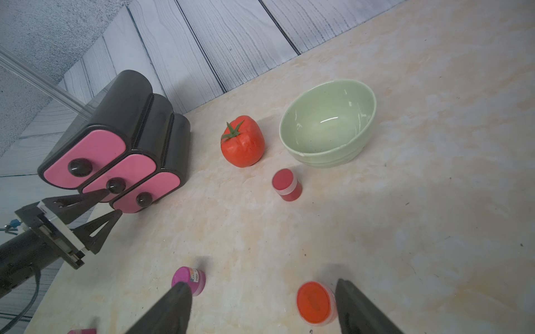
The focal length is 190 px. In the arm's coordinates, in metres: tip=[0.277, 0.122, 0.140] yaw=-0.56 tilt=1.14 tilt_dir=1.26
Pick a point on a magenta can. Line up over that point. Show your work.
Magenta can: at (188, 275)
Where the gripper would land: (318, 298)
Gap right in the image ≈ -0.170 m
Gap up in the image ≈ 0.029 m
Image right, in the arm's axes = (cos(yaw), sin(yaw)) = (cos(-0.56), sin(-0.56)) = (0.847, -0.531)
Image up, in the arm's axes = (-sin(yaw), cos(yaw)) = (0.531, 0.847)
Move = gap right · image right + gap up · image up = -0.170 · (0.847, -0.531) + 0.029 · (0.531, 0.847) = (-0.129, 0.115) m
Target = tip + move = (0.277, 0.122) + (-0.129, 0.115) = (0.148, 0.237) m
Length of the move = √((-0.129)² + 0.115²) = 0.173 m
Lined up to begin with (within 0.02 m)? 0.173 ≥ 0.02, so no
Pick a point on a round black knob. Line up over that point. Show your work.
Round black knob: at (80, 168)
Where the gripper would land: (318, 298)
Gap right in the image ≈ -0.325 m
Gap up in the image ≈ 0.169 m
Image right, in the arm's axes = (cos(yaw), sin(yaw)) = (cos(-0.56), sin(-0.56)) = (0.847, -0.531)
Image up, in the arm's axes = (-sin(yaw), cos(yaw)) = (0.531, 0.847)
Move = gap right · image right + gap up · image up = -0.325 · (0.847, -0.531) + 0.169 · (0.531, 0.847) = (-0.186, 0.316) m
Target = tip + move = (0.277, 0.122) + (-0.186, 0.316) = (0.091, 0.438) m
Length of the move = √((-0.186)² + 0.316²) = 0.367 m
Lined up to begin with (within 0.02 m)? 0.367 ≥ 0.02, so no
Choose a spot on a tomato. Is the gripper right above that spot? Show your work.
Tomato: at (242, 138)
Where the gripper would land: (318, 298)
Gap right in the image ≈ -0.078 m
Gap up in the image ≈ 0.198 m
Image right, in the arm's axes = (cos(yaw), sin(yaw)) = (cos(-0.56), sin(-0.56)) = (0.847, -0.531)
Image up, in the arm's axes = (-sin(yaw), cos(yaw)) = (0.531, 0.847)
Move = gap right · image right + gap up · image up = -0.078 · (0.847, -0.531) + 0.198 · (0.531, 0.847) = (0.039, 0.209) m
Target = tip + move = (0.277, 0.122) + (0.039, 0.209) = (0.316, 0.331) m
Length of the move = √(0.039² + 0.209²) = 0.213 m
Lined up (within 0.02 m)? 0.213 ≥ 0.02, so no
